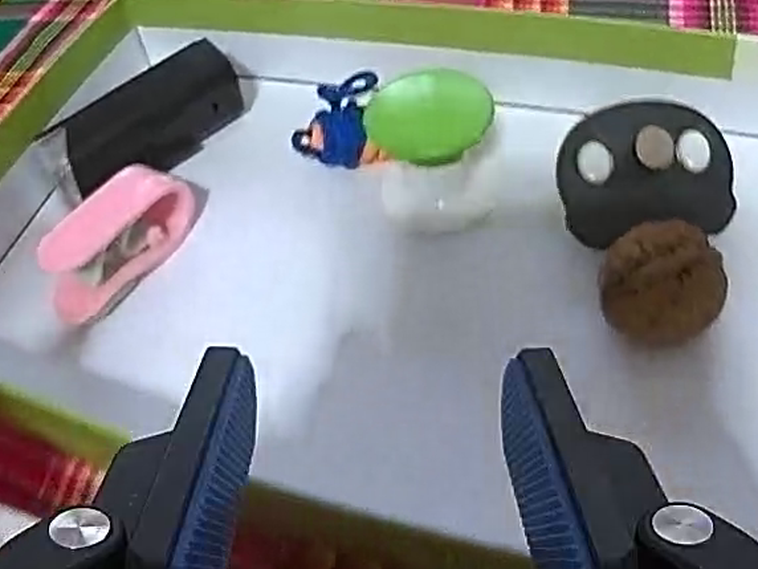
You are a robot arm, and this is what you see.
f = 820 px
Question: Turn the photo upside down with a half-turn. Is the walnut then to the right or left of the blue keychain?
Answer: left

Question: To set a cup down right next to the walnut, which side of the image should it go on, left or right?
Answer: right

Question: After a 180-degree roll of the camera about its lens axis, is the blue keychain pictured to the right or left of the pink clip?
Answer: left

Question: Would the horizontal pixel coordinate of the centre be smaller than that of the pink clip?
Answer: no

